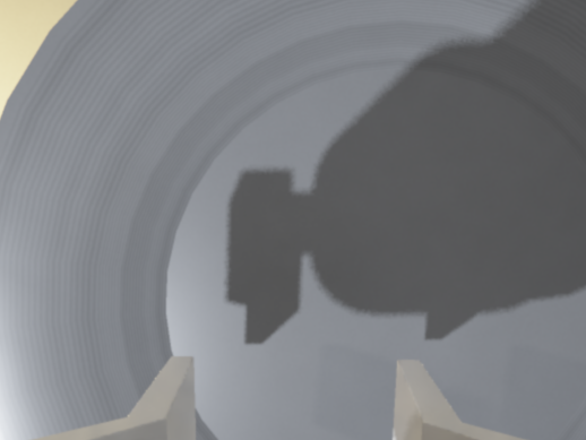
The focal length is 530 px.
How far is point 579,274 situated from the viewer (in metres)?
0.152

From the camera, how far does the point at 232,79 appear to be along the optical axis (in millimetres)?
138

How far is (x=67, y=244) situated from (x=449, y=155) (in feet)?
0.342

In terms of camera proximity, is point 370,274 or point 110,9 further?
point 370,274

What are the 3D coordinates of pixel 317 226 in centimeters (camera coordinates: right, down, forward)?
(0.7, 0.2, 14.7)

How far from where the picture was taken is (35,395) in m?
0.140

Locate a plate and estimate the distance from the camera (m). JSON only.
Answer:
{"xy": [333, 207], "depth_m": 0.147}

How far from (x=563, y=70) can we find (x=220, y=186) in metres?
0.096

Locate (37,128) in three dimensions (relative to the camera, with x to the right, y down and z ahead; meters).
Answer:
(-0.062, -0.022, 0.131)

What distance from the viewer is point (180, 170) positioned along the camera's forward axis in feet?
0.466

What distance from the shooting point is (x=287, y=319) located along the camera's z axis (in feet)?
0.492

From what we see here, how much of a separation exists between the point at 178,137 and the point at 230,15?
33 mm

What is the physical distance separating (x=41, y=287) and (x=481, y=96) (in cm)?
12.7

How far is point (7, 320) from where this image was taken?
13.7 centimetres

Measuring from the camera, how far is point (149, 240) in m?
0.144

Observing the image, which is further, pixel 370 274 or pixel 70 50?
pixel 370 274

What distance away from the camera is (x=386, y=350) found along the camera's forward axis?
15.2 centimetres
